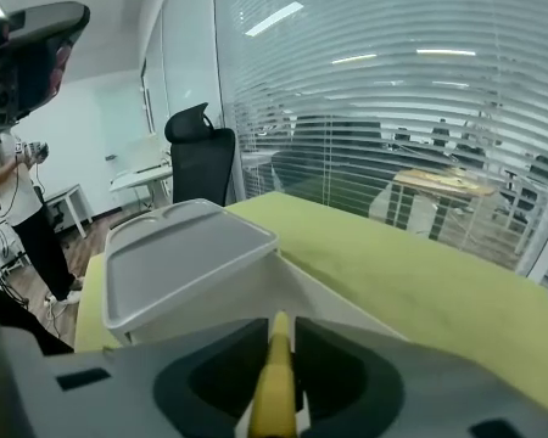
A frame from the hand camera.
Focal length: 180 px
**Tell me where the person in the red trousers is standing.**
The person's trousers are black, not red, and they are standing at the left edge of the view.

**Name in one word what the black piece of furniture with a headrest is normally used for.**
Sitting

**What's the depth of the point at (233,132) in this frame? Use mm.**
716

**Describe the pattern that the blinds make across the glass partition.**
The blinds form many thin, parallel horizontal stripes.

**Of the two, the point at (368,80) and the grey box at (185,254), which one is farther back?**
point at (368,80)

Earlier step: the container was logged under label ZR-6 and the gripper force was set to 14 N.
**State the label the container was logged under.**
The container was logged under label ZR-6.

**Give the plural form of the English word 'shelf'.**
The plural of 'shelf' is 'shelves'.

